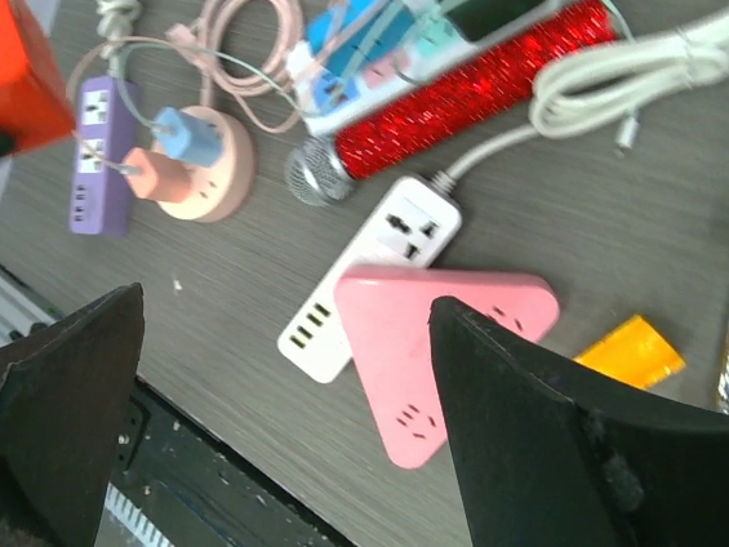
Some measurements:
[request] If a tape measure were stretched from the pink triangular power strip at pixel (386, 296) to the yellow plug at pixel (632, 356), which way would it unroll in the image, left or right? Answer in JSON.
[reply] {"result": "right"}
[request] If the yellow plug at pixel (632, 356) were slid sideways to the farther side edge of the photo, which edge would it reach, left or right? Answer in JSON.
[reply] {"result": "left"}
